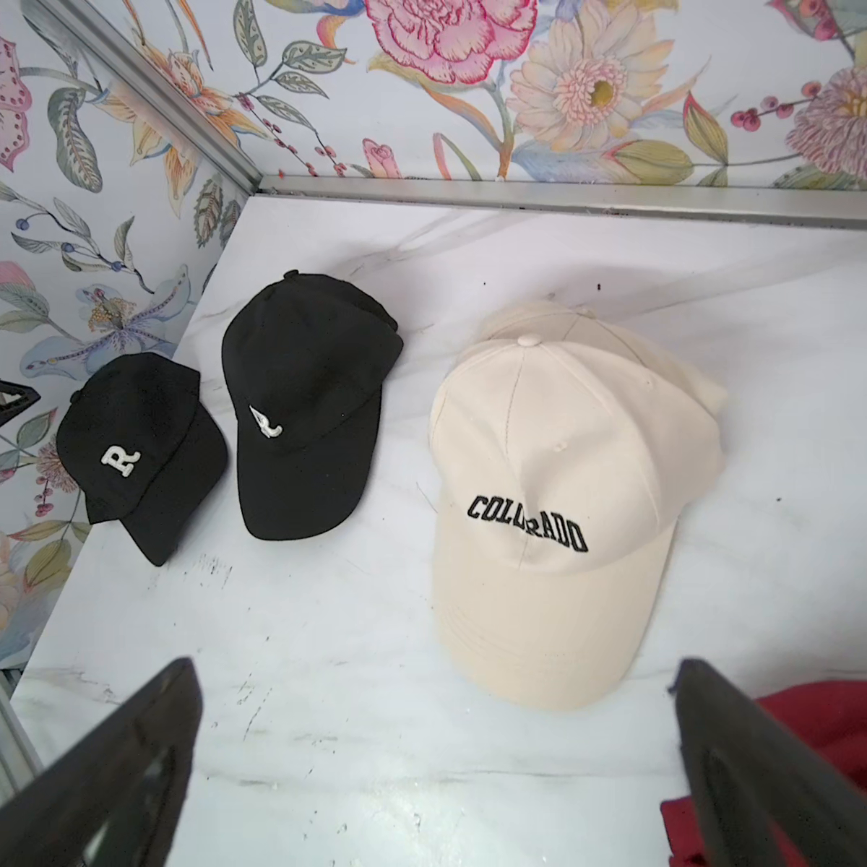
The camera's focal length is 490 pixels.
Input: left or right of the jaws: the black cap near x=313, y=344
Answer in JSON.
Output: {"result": "left"}
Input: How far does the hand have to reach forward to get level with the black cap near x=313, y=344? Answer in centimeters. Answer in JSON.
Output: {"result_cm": 33.3}
